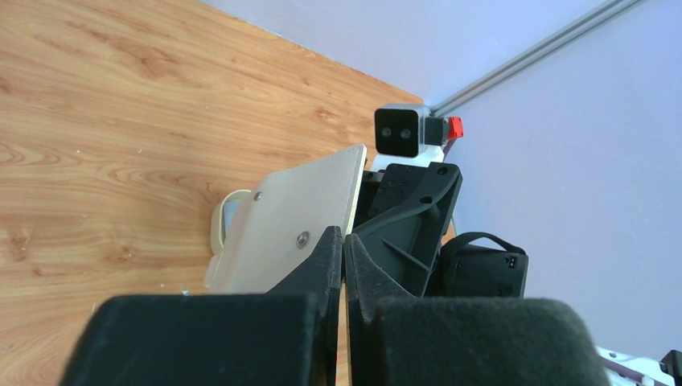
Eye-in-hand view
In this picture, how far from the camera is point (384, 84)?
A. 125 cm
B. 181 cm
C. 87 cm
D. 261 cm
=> C
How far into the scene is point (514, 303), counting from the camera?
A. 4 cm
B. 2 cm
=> A
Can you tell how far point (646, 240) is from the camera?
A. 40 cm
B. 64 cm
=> B
